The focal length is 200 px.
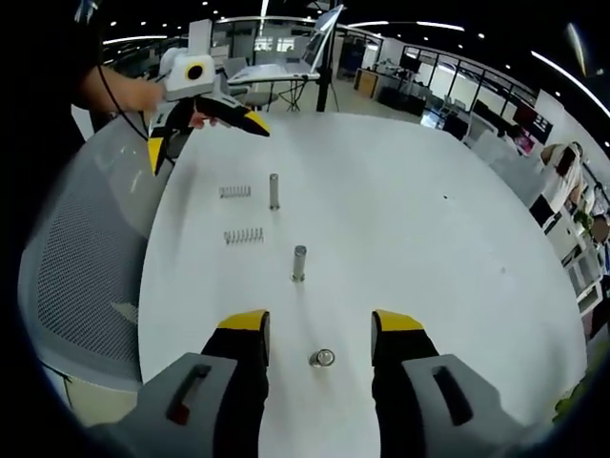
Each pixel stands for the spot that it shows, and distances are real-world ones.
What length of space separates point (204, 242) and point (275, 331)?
151 mm

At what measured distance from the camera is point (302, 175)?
372mm

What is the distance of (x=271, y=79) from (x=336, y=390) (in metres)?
0.67

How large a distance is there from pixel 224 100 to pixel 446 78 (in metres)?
5.98

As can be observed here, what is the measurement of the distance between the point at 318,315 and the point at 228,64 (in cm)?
233.6

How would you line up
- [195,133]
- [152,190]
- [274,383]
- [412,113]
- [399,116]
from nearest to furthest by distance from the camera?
1. [274,383]
2. [152,190]
3. [195,133]
4. [399,116]
5. [412,113]

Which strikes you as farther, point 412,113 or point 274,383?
point 412,113

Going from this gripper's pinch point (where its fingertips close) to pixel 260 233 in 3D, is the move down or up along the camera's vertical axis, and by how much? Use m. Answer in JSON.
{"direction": "up", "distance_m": 0.051}

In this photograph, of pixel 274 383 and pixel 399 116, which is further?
pixel 399 116

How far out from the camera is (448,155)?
61.7 centimetres

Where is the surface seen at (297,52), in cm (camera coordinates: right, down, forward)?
(-38.8, -418.5, 358.2)

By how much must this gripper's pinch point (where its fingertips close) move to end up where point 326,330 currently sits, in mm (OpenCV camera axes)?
(10, 51, 70)

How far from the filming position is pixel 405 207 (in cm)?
35.1

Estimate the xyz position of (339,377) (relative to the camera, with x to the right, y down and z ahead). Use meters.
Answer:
(0.026, 0.154, 0.161)

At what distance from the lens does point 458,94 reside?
10.849 feet

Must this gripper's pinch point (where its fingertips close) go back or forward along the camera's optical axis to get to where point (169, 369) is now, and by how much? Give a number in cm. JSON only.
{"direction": "back", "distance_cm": 8.1}

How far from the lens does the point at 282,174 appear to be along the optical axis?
36.6 centimetres

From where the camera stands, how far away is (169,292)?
0.625ft

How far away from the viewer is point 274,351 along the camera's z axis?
173mm

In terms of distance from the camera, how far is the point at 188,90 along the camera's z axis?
19.4cm

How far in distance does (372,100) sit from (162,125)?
16.819ft

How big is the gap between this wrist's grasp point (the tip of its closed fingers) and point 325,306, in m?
0.09

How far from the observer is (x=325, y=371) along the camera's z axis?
16.4 centimetres

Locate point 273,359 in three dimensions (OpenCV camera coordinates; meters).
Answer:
(-0.041, 0.134, 0.167)

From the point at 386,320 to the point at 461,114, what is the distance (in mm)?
5101

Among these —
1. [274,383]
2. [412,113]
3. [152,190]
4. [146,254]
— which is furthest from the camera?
[412,113]
